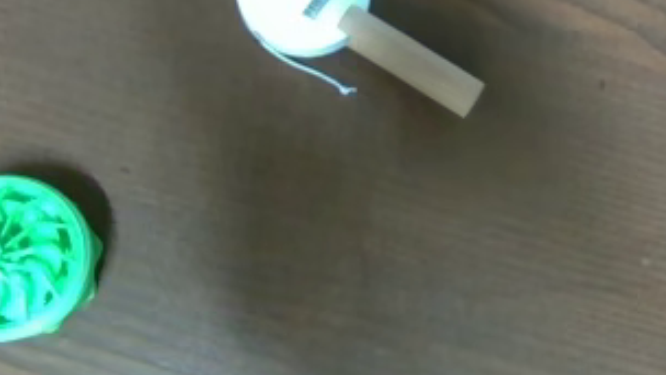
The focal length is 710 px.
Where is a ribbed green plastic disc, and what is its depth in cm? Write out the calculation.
Position in the image: (5, 246)
Endpoints: (4, 176), (4, 341)
Size in the image = 341 - 176 = 165 px
Actual size: about 5.1 cm
Depth = focal length * actual size / size in the image = 710 * 5.1 / 165 = 21.9 cm
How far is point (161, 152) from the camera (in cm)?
25.5
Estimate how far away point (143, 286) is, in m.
0.246
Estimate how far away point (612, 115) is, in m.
0.292
